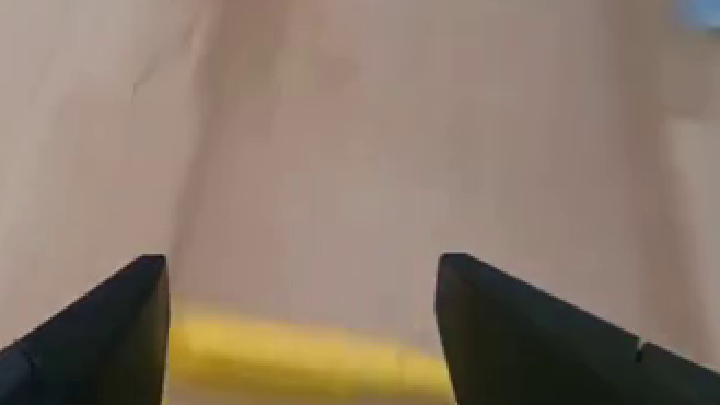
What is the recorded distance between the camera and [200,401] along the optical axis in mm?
168

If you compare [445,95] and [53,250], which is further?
[445,95]

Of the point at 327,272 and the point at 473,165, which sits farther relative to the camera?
the point at 473,165

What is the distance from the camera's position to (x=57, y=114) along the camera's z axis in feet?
0.673

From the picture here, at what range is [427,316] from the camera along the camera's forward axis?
0.614 ft

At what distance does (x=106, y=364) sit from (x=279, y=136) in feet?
0.473

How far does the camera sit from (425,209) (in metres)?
0.204

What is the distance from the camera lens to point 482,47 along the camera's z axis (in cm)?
23.8

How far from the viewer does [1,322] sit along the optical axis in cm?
17.1

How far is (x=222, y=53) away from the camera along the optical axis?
22.5 centimetres

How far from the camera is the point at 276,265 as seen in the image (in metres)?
0.189

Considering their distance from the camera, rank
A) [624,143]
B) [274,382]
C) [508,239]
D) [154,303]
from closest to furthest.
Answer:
[154,303]
[274,382]
[508,239]
[624,143]

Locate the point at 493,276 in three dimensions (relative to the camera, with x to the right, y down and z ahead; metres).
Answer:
(0.017, 0.010, 0.100)

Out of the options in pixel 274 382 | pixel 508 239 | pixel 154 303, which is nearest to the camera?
pixel 154 303

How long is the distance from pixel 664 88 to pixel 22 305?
0.202 metres

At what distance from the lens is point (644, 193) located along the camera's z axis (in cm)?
21.5

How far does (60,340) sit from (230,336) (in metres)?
0.102

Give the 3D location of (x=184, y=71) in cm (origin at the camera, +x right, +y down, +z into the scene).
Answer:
(-5.6, -4.2, 22.0)

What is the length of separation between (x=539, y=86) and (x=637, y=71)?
0.109ft

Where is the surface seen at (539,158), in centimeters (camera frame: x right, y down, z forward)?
(5.1, -1.3, 21.7)

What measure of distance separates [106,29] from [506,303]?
18.4 centimetres

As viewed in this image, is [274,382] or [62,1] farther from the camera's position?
[62,1]
